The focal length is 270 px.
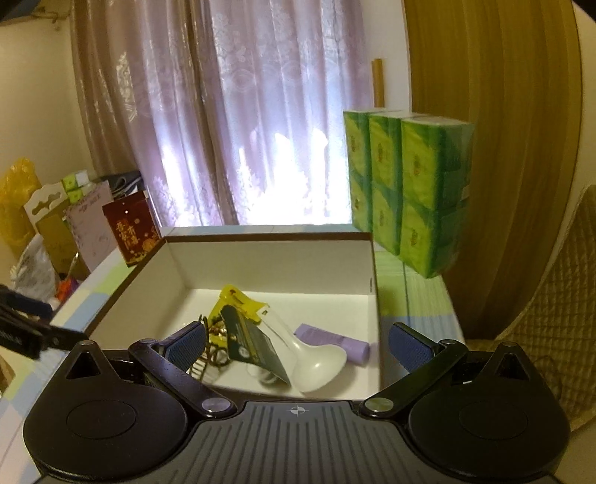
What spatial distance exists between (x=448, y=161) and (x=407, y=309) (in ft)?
0.758

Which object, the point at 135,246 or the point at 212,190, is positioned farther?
the point at 212,190

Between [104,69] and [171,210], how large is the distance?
43.25 inches

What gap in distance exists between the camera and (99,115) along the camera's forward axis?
52.60 inches

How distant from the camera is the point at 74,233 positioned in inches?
36.81

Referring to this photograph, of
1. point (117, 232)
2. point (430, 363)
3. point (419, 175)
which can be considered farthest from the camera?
point (117, 232)

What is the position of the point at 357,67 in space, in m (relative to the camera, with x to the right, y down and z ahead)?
(0.280, -0.897, 1.076)

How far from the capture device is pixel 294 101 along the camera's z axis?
121.8 cm

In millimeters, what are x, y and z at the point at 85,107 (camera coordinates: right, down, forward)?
(-1454, -1025, 1271)

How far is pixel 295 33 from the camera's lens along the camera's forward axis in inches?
39.78

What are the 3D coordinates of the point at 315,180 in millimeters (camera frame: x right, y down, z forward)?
(91, -412, 1447)

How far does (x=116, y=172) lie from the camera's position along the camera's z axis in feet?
5.214

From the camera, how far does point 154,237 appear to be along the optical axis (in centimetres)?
58.2

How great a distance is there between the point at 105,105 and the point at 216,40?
0.899 meters

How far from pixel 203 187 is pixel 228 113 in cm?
44.8

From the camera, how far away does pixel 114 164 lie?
155.9cm

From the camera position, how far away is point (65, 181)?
42.89 inches

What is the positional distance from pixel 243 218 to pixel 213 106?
65.7 cm

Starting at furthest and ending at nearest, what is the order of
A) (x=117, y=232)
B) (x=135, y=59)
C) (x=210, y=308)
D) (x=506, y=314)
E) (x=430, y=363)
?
(x=135, y=59) → (x=506, y=314) → (x=117, y=232) → (x=210, y=308) → (x=430, y=363)

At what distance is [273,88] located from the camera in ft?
3.929

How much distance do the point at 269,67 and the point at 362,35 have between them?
0.480 m

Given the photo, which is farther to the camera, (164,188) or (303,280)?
(164,188)

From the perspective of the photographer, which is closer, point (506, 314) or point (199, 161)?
point (506, 314)
